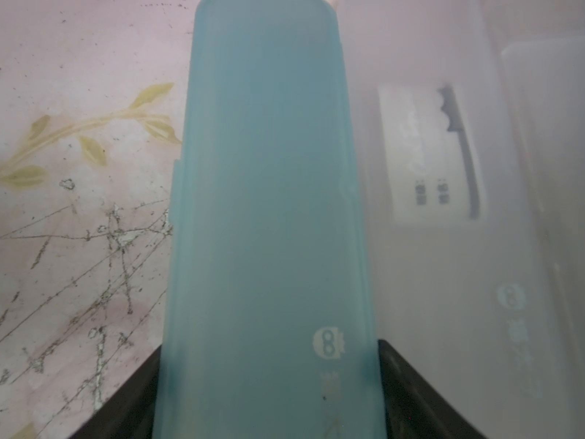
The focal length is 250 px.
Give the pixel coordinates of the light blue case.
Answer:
[264,190]

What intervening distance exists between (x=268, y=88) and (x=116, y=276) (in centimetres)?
12.0

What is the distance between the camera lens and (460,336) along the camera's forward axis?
0.396 ft

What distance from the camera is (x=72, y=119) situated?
141mm

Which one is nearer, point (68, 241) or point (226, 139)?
point (226, 139)

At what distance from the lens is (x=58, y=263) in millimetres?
125

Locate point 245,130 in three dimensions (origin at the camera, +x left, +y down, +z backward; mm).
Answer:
(21, -37, -108)

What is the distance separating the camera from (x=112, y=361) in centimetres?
11.6

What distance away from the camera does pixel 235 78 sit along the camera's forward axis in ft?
0.375

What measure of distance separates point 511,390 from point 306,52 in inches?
6.70

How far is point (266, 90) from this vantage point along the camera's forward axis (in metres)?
0.114

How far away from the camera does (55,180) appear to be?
134 millimetres

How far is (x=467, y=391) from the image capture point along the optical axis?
0.117 m

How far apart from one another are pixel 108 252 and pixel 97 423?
8.9 cm

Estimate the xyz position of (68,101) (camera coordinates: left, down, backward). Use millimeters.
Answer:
(144, -70, -144)

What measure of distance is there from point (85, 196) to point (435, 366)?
0.199 metres

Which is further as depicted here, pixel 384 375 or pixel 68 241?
pixel 68 241
